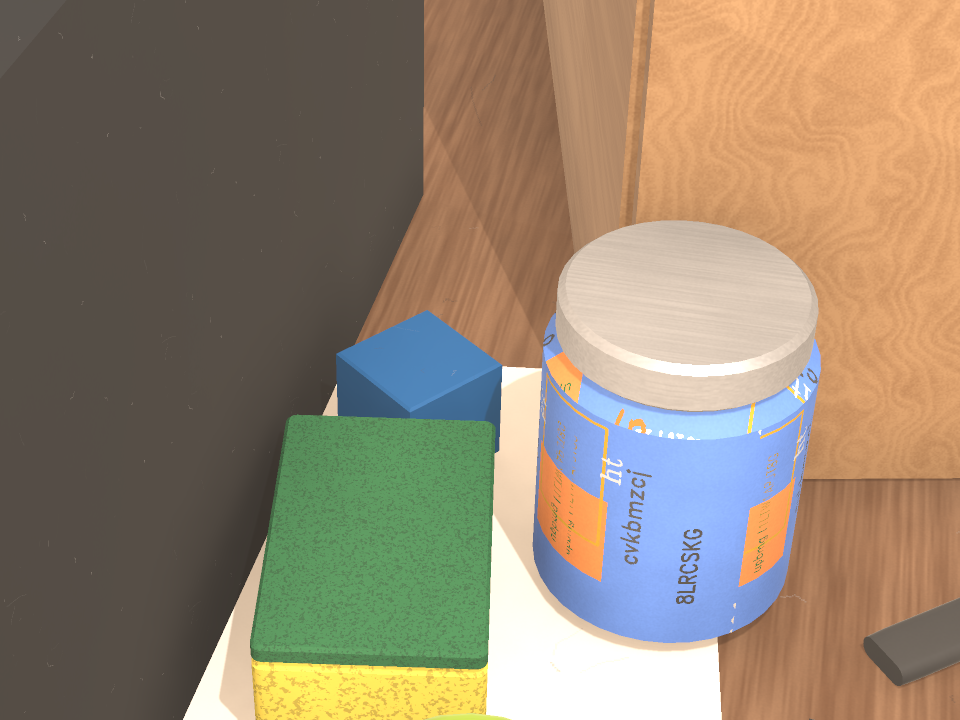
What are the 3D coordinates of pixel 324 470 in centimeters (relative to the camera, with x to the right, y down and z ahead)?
(-4.3, 3.1, 53.8)

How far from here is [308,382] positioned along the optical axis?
59.0 centimetres

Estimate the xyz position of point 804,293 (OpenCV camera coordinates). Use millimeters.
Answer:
(84, -17, 502)

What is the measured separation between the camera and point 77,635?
1.391 feet

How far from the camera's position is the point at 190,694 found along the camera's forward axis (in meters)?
0.517

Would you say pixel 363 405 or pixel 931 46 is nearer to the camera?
pixel 931 46

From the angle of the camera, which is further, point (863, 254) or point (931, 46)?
point (863, 254)

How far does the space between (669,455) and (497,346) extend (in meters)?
0.165

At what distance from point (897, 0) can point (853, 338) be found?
10.9 centimetres

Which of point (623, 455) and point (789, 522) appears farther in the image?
point (789, 522)

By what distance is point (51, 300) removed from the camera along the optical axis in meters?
0.380

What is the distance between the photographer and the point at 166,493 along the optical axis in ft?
1.543

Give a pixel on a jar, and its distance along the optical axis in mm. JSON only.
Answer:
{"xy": [674, 429], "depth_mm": 487}

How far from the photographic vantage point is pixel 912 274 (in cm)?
54.8

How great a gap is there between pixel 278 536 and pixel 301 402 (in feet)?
0.251

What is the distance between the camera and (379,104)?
2.050 feet

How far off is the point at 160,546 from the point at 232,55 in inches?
4.73

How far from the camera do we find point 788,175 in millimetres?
526
